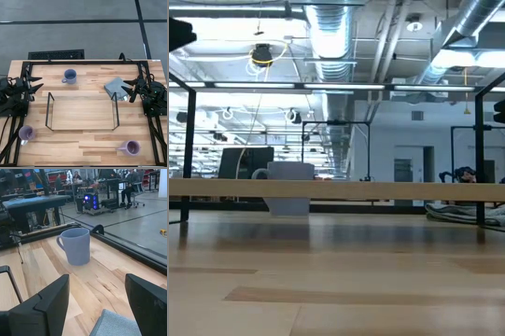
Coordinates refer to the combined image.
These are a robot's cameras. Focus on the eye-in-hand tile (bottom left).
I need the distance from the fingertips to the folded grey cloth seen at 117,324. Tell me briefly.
Around 7.1 inches to the folded grey cloth seen at 117,324.
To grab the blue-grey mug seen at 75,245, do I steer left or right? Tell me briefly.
It's left for the blue-grey mug seen at 75,245.
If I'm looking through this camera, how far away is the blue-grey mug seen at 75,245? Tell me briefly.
Depth: 17.4 inches.
